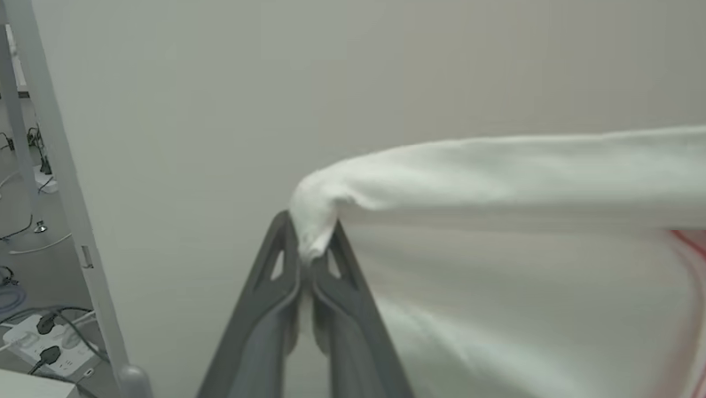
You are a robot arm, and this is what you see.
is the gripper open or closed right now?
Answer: it's closed, with its tips pinching some fabric.
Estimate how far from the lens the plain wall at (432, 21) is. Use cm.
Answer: 37.0 centimeters
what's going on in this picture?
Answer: a grey gripper is holding up a white cloth in front of a plain pale panel, with cables and a power strip off to the left.
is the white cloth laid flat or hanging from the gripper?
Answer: hanging from the gripper
